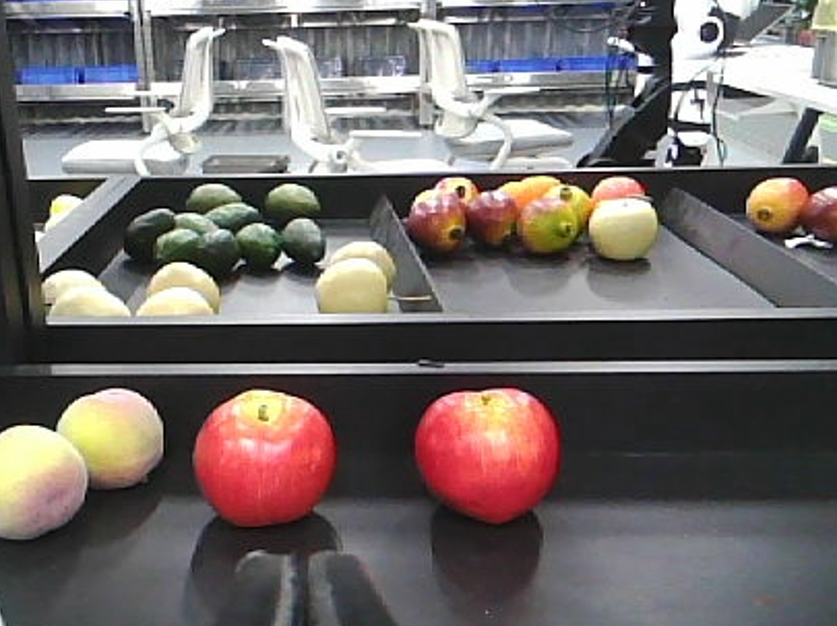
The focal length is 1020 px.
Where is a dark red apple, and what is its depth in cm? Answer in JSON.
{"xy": [484, 443], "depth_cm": 67.5}
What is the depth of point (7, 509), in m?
0.668
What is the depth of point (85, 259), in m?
1.248
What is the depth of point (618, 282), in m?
1.221
